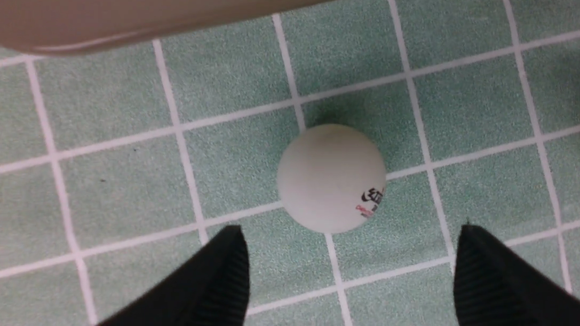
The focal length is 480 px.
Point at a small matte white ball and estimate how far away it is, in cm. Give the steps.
Position in the image: (331, 169)
Edges: (307, 227), (355, 130)
Apparent span = sqrt((355 - 307)^2 + (227 - 130)^2) = 108 px
Real span: about 3.8 cm
Distance from the camera = focal length * real span / apparent span = 480 * 3.8 / 108 = 16.9 cm
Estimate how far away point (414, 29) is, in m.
0.203
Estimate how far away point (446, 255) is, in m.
0.204
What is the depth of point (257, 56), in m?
0.196
